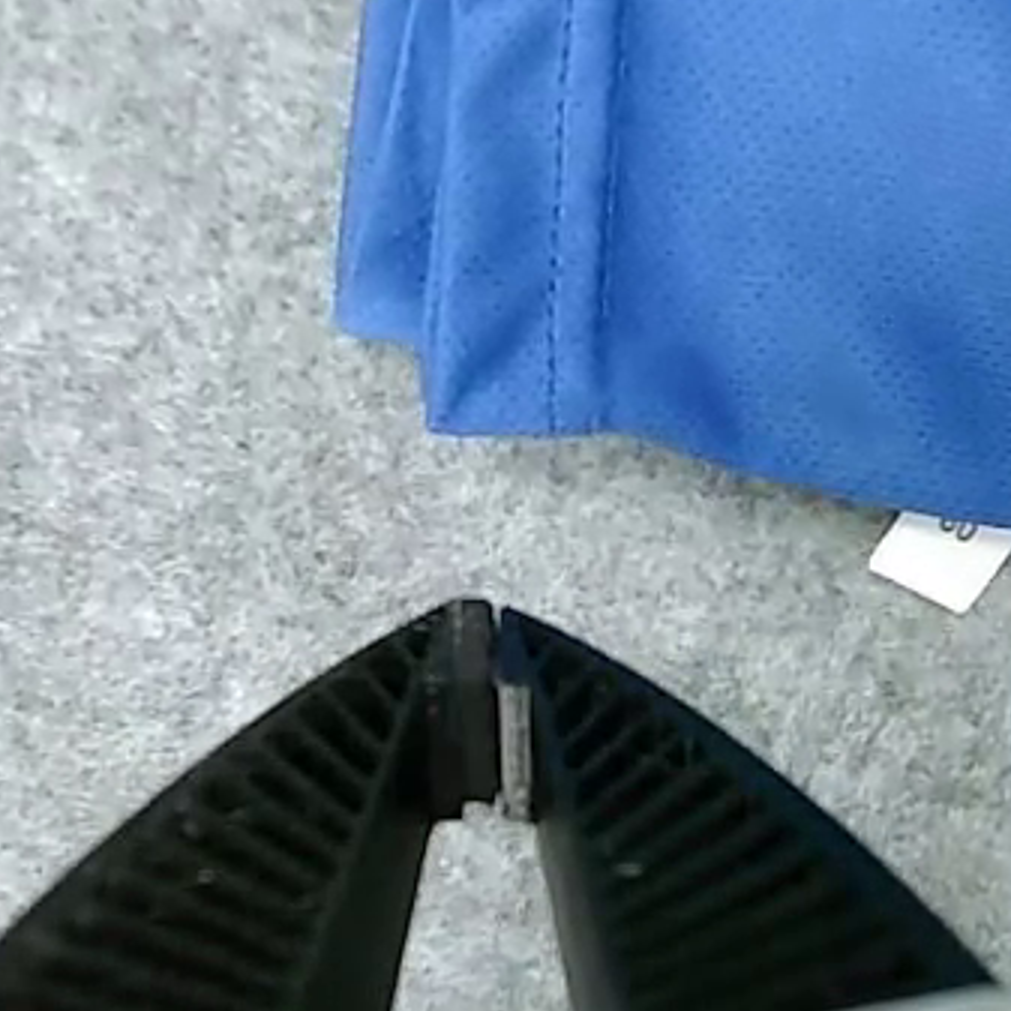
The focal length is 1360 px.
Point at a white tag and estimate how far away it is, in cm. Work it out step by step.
Pixel: (943, 559)
Opposite edges: (888, 523), (995, 577)
Size in the image = sqrt((995 - 888)**2 + (577 - 523)**2) = 120 px
Actual size ~ 1.4 cm
Distance from the camera = focal length * actual size / size in the image = 1360 * 1.4 / 120 = 15.9 cm
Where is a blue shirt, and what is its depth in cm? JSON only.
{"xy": [973, 109], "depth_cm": 13.9}
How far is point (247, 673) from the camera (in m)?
0.171
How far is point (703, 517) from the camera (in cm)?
16.0
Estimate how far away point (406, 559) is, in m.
0.165
